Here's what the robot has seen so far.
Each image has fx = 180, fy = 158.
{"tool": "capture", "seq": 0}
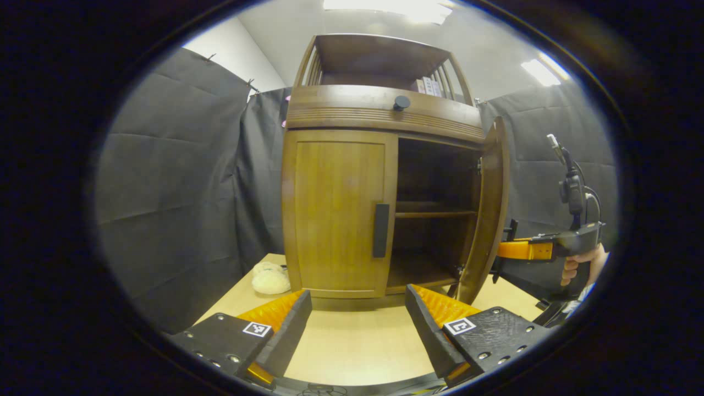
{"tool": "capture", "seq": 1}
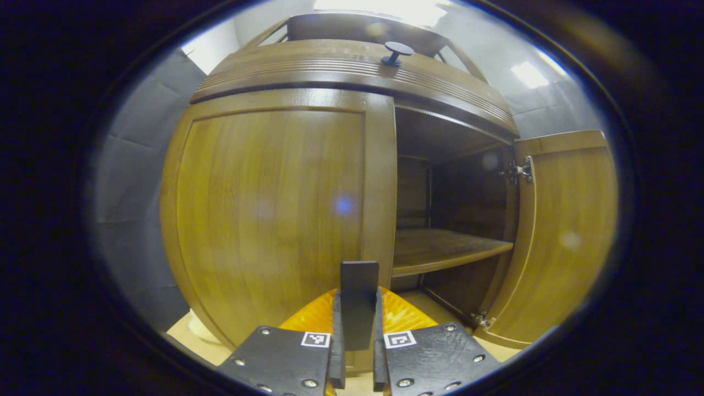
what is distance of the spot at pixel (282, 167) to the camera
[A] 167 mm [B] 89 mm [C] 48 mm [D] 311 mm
A
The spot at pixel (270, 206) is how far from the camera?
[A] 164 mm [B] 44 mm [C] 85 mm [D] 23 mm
A
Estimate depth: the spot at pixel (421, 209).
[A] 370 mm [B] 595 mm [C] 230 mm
B
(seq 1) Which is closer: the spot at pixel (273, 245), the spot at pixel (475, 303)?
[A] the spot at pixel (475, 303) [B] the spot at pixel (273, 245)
B
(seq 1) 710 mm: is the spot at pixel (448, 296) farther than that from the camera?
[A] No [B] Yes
A
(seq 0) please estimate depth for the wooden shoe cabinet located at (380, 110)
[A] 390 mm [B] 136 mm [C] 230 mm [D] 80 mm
A
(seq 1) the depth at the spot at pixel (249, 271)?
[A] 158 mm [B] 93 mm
A
